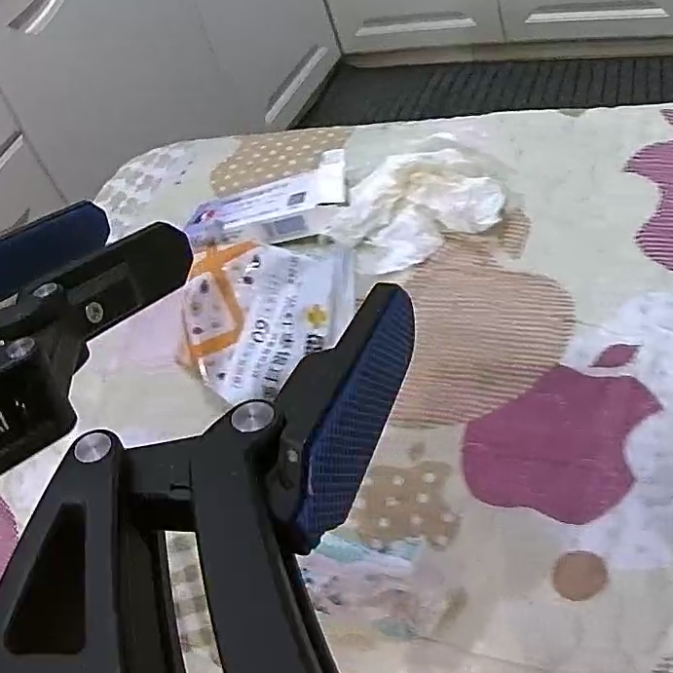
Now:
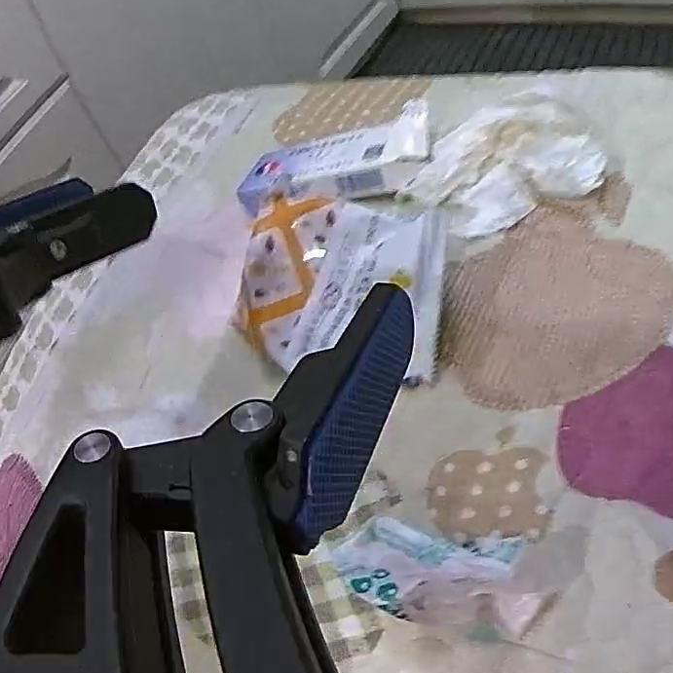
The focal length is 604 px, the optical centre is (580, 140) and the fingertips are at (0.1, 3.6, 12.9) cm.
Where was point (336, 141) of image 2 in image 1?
[264, 190]
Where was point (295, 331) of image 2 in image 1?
[230, 364]
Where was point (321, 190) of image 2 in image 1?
[252, 236]
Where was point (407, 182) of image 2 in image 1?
[326, 226]
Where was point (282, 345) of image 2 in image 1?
[219, 377]
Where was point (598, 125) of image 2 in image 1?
[502, 164]
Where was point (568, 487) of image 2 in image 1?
[472, 497]
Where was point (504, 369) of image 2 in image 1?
[415, 392]
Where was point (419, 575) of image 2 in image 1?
[332, 572]
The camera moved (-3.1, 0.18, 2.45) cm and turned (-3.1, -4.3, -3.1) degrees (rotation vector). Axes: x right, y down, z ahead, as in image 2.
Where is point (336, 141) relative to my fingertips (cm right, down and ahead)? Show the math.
In image 1: (264, 190)
Lens distortion: too large to triangulate
Estimated depth ≈ 34.5 cm
Right of the camera ≈ -14.8 cm
Down from the camera ≈ 0.1 cm
From the fingertips = (right, down, depth) − fingertips = (-14.8, 0.1, 34.5) − (0.1, 3.6, 12.9) = (-14.9, -3.5, 21.6) cm
Is that point where the fingertips would close? no
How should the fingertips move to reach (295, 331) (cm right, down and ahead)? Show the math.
In image 1: (230, 364)
Lens distortion: too large to triangulate
Estimated depth ≈ 24.3 cm
Right of the camera ≈ -13.0 cm
Down from the camera ≈ 8.7 cm
From the fingertips = (right, down, depth) − fingertips = (-13.0, 8.7, 24.3) − (0.1, 3.6, 12.9) = (-13.1, 5.1, 11.4) cm
Is that point where the fingertips would close? no
